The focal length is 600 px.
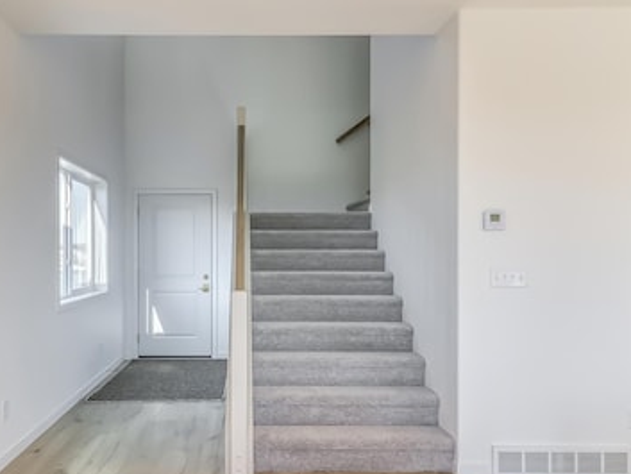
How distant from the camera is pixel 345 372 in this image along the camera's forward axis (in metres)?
3.96

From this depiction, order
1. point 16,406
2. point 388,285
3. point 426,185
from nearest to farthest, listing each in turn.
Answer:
point 16,406 < point 426,185 < point 388,285

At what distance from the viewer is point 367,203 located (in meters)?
6.13

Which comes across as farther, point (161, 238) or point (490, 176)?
point (161, 238)

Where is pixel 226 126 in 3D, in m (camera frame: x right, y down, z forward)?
(-1.07, -1.29, 6.99)

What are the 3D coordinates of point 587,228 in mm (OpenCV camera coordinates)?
(1490, -42, 3519)

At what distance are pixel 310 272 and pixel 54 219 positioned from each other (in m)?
2.02

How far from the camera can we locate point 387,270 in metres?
5.02

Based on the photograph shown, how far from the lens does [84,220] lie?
18.2 feet

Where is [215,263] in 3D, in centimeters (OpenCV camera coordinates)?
(-118, 32, 688)

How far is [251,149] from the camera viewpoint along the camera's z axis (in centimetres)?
708

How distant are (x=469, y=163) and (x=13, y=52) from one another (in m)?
2.76

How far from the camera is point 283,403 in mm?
3645

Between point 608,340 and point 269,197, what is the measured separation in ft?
14.1

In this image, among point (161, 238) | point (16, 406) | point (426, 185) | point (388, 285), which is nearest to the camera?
point (16, 406)

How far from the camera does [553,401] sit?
11.4 ft

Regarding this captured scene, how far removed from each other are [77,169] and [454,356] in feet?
11.2

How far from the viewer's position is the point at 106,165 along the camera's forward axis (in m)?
5.90

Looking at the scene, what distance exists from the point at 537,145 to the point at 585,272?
0.76m

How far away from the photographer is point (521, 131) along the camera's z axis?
350cm

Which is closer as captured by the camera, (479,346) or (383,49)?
(479,346)

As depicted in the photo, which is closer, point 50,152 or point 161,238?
point 50,152

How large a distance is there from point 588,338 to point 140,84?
5.44m
